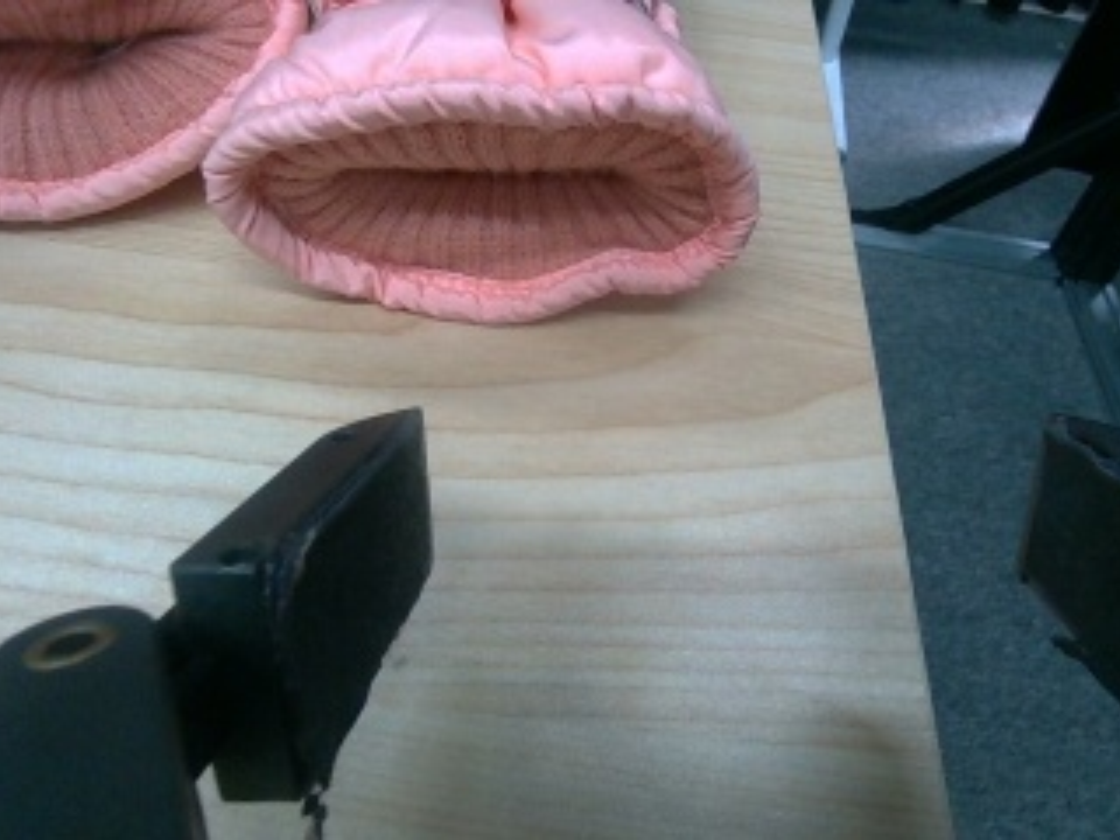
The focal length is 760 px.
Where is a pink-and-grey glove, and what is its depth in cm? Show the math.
Position in the image: (477, 162)
Edges: (204, 161), (750, 161)
Size in the image = 750 − 204 = 546 px
Physical size ≈ 9.4 cm
Distance from the camera = focal length × physical size ÷ size in the image = 760 × 9.4 ÷ 546 = 13.1 cm
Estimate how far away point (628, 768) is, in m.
0.11
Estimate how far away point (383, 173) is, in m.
0.14
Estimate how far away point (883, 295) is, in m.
1.13
